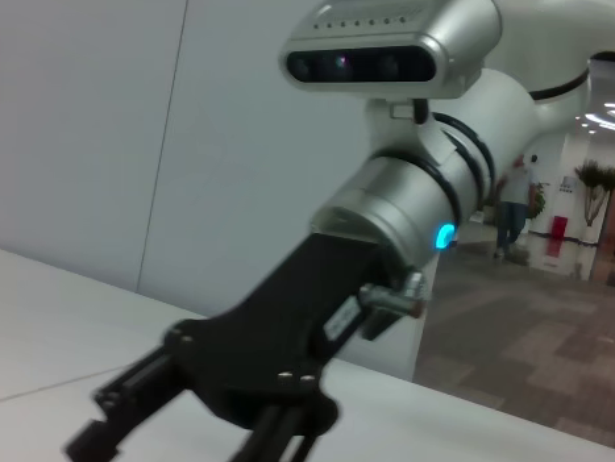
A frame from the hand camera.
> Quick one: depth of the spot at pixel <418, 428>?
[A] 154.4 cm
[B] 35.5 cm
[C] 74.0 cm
C
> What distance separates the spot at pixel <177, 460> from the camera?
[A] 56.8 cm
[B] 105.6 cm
A
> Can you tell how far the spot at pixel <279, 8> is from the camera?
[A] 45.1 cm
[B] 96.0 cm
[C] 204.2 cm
B
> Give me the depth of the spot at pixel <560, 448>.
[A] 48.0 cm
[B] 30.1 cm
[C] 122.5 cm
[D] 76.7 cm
D
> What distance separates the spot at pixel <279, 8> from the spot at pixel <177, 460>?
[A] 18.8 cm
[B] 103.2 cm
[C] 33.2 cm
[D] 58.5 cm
D
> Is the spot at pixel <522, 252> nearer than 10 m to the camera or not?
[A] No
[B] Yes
B
